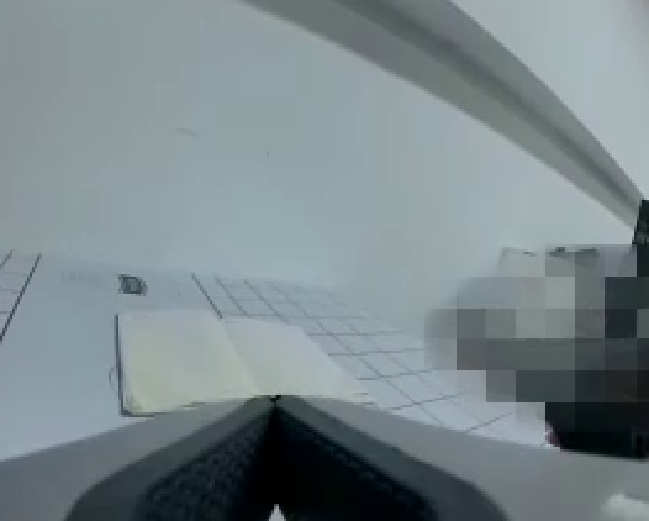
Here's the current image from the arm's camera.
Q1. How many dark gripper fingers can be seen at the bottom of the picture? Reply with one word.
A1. Two

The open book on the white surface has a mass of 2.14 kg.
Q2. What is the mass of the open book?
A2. The open book has a mass of 2.14 kg.

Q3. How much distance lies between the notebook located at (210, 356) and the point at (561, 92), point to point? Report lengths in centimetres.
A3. I get 133.1cm.

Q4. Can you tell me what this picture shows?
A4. A gripper's view of an open book with blank-looking pages on a white surface marked with black grid lines, with a pixelated area on the right.

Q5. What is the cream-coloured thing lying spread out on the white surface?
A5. An open notebook

